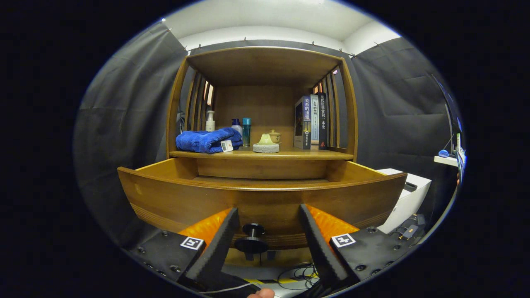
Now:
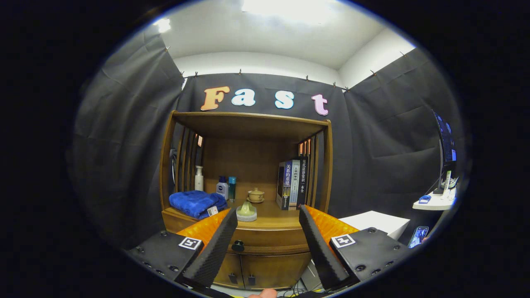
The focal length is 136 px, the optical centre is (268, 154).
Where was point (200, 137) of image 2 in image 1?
[211, 86]
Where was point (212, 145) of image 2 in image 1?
[223, 93]
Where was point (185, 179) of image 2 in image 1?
[195, 122]
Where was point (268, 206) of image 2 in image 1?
[287, 148]
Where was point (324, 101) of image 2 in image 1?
hidden
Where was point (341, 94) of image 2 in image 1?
[348, 58]
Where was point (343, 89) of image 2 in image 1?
[349, 55]
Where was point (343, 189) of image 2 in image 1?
[358, 147]
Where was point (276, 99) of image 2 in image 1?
hidden
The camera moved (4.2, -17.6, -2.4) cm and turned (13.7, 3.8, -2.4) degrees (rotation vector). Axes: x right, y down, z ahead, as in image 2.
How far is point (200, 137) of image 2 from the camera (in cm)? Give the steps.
Match in image 1: (211, 86)
Lens distortion: too large to triangulate
Estimated depth ≈ 70.7 cm
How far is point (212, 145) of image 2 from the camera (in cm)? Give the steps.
Match in image 1: (223, 93)
Lens distortion: too large to triangulate
Estimated depth ≈ 75.7 cm
